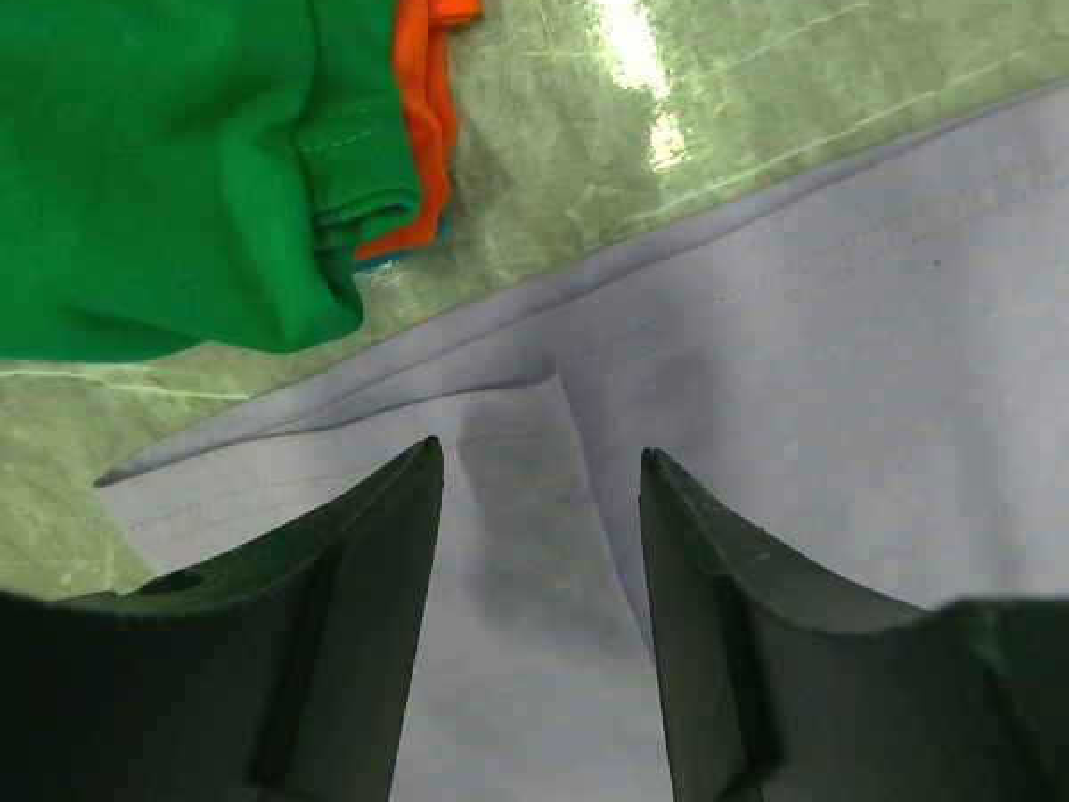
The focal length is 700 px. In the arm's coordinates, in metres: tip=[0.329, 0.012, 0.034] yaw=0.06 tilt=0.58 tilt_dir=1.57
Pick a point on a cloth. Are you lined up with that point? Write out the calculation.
Cloth: pixel (161, 70)
Going straight down, the gripper lands at: (540, 421)
Error right in the image ≈ -0.052 m
Error up in the image ≈ 0.073 m
Image right, in the arm's axes = (cos(yaw), sin(yaw)) = (cos(0.06), sin(0.06)) = (0.998, 0.060)
Image up, in the arm's axes = (-sin(yaw), cos(yaw)) = (-0.060, 0.998)
Move = error right × image right + error up × image up = -0.052 × (0.998, 0.060) + 0.073 × (-0.060, 0.998) = (-0.056, 0.070) m
Goal = tip + move = (0.329, 0.012) + (-0.056, 0.070) = (0.273, 0.082) m
Distance to move = √((-0.056)² + 0.070²) = 0.090 m
Lined up (within 0.02 m)? 0.090 ≥ 0.02, so no
